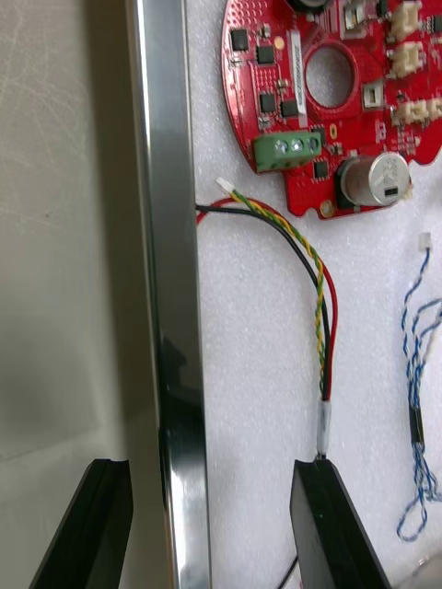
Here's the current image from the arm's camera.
the grey cylinder at (x=373, y=180) grip opening - 1.6 centimeters
the green block at (x=289, y=150) overall length - 2.0 centimeters
closer: the tray at (x=171, y=230) or the board at (x=322, y=101) - the tray
d(the board at (x=322, y=101), the grey cylinder at (x=373, y=180)) - 3.4 centimeters
estimated depth of the white strip at (x=295, y=56) - 11.2 centimeters
camera depth of the green block at (x=289, y=150) - 10.7 centimeters
